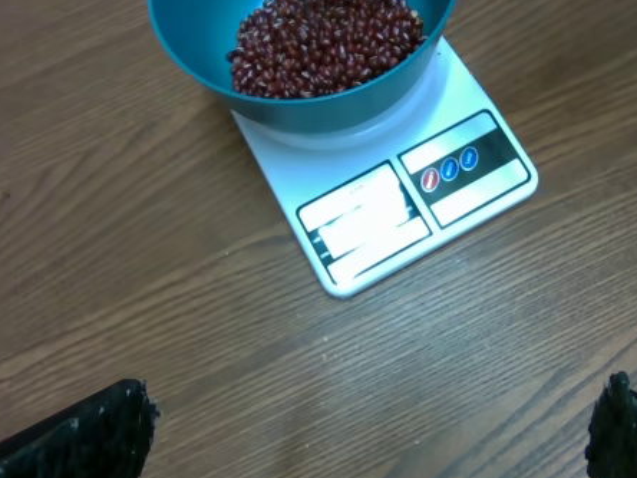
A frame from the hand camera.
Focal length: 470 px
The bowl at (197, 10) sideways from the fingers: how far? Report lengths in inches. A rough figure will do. 4 in to the left, more or less.
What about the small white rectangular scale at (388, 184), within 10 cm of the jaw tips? No.
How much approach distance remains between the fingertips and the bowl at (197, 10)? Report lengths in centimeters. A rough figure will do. The bowl at (197, 10) is 24 cm ahead.
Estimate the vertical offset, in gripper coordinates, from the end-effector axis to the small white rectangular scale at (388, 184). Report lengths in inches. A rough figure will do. It's 1 in down in the gripper's frame.
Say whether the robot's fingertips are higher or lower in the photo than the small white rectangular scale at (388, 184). The robot's fingertips are lower in the photo.
